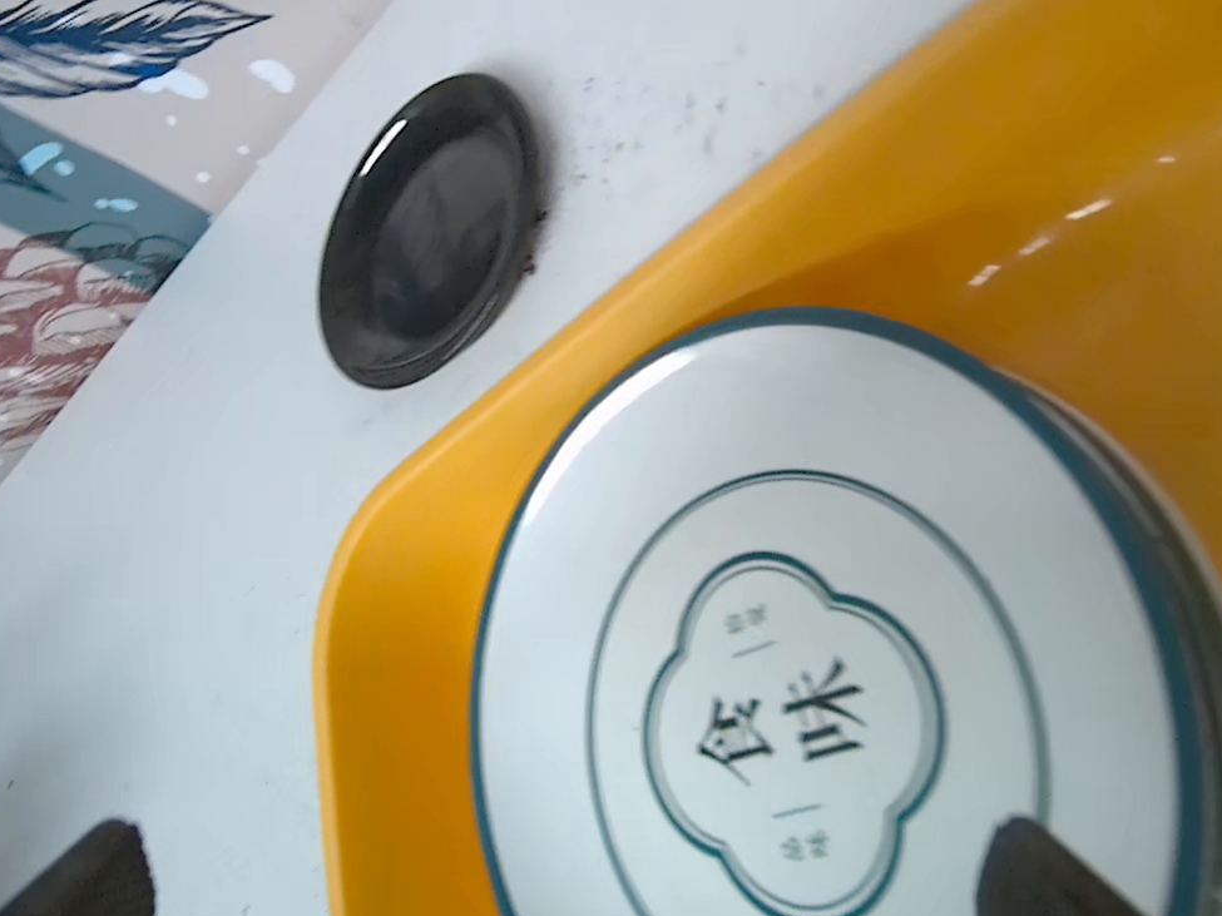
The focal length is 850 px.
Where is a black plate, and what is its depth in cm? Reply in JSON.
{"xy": [424, 257], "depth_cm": 41.8}
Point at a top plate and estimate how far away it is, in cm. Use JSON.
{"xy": [825, 644], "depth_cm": 20.2}
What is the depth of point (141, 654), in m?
0.492
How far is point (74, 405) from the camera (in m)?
0.664
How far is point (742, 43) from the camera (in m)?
0.329
